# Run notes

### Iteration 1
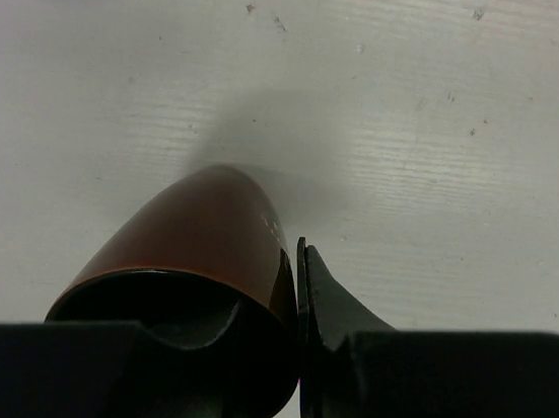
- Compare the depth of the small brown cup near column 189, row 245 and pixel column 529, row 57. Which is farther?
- pixel column 529, row 57

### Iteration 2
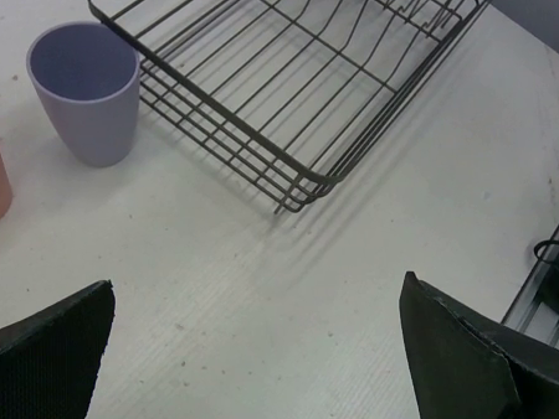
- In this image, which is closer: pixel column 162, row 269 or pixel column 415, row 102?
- pixel column 162, row 269
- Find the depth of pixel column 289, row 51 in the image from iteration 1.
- roughly 14.9 centimetres
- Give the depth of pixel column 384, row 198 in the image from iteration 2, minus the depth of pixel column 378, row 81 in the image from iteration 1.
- 32.8 centimetres
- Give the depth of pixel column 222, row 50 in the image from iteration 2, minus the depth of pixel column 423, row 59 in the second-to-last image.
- 37.4 centimetres
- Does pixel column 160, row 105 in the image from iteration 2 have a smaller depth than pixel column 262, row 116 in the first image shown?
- no
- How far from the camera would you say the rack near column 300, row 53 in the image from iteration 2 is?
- roughly 54.3 centimetres
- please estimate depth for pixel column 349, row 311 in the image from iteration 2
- roughly 41.7 centimetres
